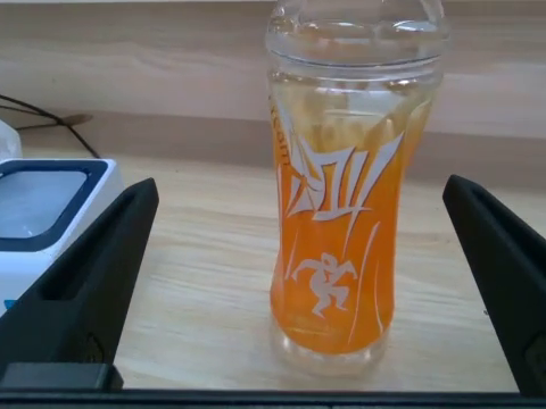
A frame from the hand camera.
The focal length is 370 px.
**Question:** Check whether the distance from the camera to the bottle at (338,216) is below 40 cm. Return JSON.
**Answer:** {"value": true}

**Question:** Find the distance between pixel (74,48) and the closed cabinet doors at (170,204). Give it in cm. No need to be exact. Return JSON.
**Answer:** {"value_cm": null}

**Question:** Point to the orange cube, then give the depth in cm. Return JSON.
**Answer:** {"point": null, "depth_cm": null}

